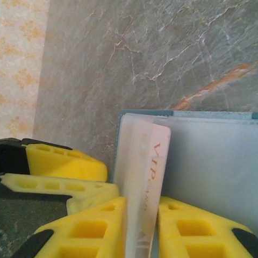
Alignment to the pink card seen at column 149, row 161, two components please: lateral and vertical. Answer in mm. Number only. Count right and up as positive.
(3, 26)
